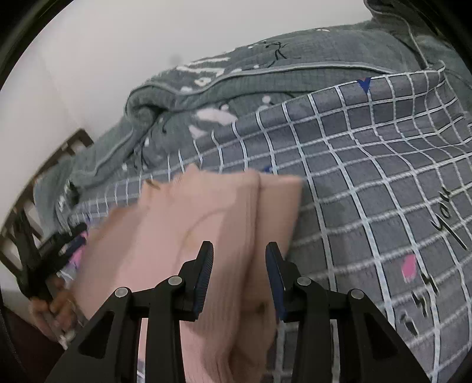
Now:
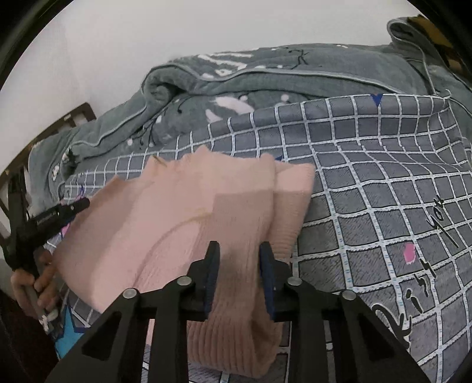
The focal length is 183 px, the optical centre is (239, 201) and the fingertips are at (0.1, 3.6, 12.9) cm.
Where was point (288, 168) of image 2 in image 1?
[274, 182]
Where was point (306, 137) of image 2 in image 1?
[294, 139]
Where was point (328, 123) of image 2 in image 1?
[315, 120]
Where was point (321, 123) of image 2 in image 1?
[307, 122]
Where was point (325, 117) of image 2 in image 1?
[310, 115]
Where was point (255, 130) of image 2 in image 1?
[240, 140]
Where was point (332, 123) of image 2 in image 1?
[319, 120]
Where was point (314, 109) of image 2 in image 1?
[297, 108]
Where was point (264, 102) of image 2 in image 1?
[246, 108]
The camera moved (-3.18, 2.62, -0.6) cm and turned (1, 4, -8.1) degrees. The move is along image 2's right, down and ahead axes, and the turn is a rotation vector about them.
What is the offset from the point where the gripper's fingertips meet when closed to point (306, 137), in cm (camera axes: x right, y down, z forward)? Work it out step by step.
Same point in image 1: (294, 139)
Lens distortion: too large to triangulate
Estimated depth ≈ 26.9 cm
Right of the camera ≈ 10.9 cm
Down from the camera ≈ -10.3 cm
Offset = (right, down, depth) - fingertips = (10.9, -10.3, 26.9) - (0.1, 3.6, 12.9) = (10.8, -13.9, 14.0) cm
If I closed now, would that point be between the fingertips? no
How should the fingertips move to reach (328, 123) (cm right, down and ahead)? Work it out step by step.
Same point in image 1: (315, 120)
Lens distortion: too large to triangulate
Estimated depth ≈ 24.0 cm
Right of the camera ≈ 13.8 cm
Down from the camera ≈ -12.1 cm
Offset = (right, down, depth) - fingertips = (13.8, -12.1, 24.0) - (0.1, 3.6, 12.9) = (13.7, -15.7, 11.1) cm
If I closed now, would that point be between the fingertips? no
